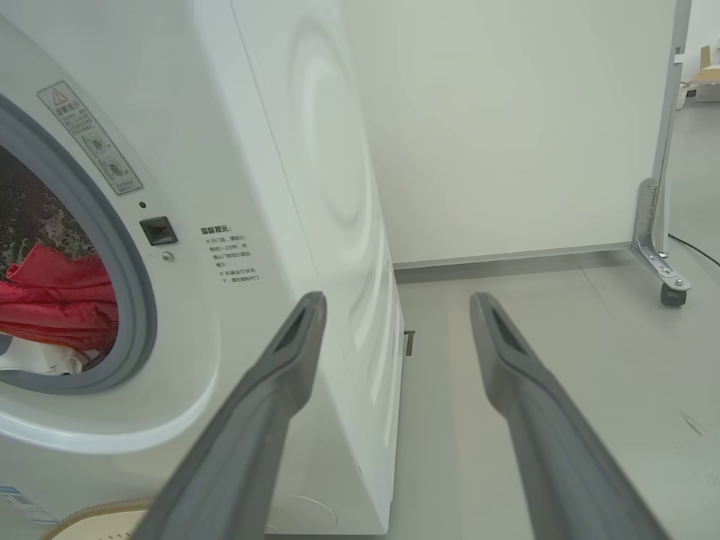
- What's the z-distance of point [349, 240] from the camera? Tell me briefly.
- Around 405 mm.
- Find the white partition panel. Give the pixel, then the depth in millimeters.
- [505, 127], 694 mm
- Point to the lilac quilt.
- I don't see a lilac quilt.
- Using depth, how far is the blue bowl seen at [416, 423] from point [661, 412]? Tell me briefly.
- I'd need a view that shows the blue bowl, and this one doesn't.
